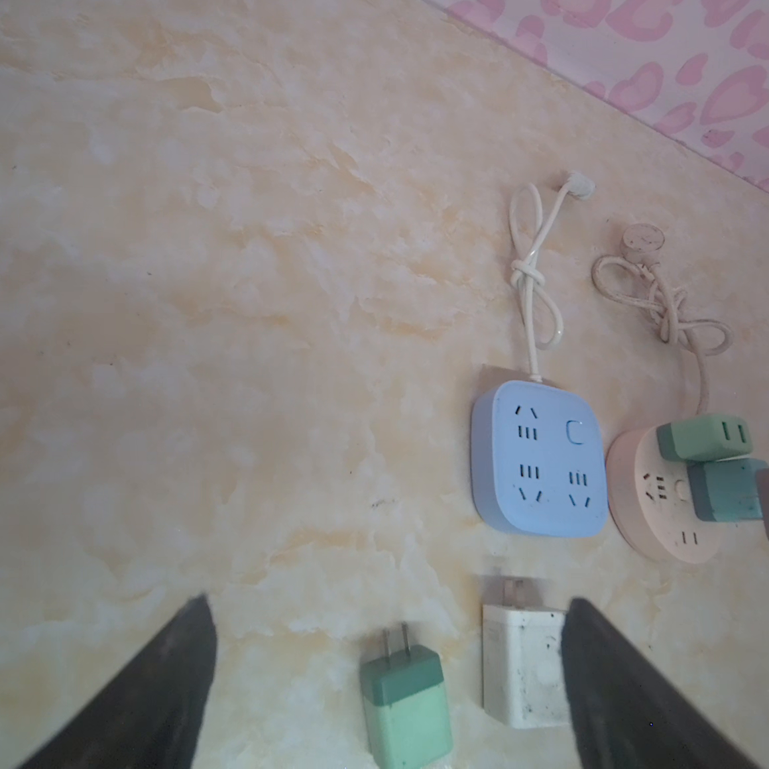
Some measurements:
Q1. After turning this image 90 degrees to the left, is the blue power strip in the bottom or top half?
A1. top

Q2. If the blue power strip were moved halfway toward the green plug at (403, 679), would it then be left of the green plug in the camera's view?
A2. no

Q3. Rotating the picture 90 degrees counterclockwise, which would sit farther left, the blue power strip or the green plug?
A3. the blue power strip

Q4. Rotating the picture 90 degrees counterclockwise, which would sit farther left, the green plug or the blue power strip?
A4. the blue power strip

